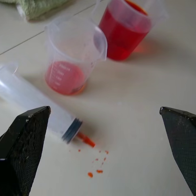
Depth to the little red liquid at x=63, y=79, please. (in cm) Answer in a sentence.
The distance from the camera to the little red liquid at x=63, y=79 is 22.0 centimeters.

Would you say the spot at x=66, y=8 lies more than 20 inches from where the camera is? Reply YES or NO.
NO

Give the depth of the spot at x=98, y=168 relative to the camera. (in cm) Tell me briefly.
The spot at x=98, y=168 sits 21.1 centimeters from the camera.

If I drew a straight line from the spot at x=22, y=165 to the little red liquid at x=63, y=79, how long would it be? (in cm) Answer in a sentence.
The distance separating the spot at x=22, y=165 and the little red liquid at x=63, y=79 is roughly 16.6 centimeters.

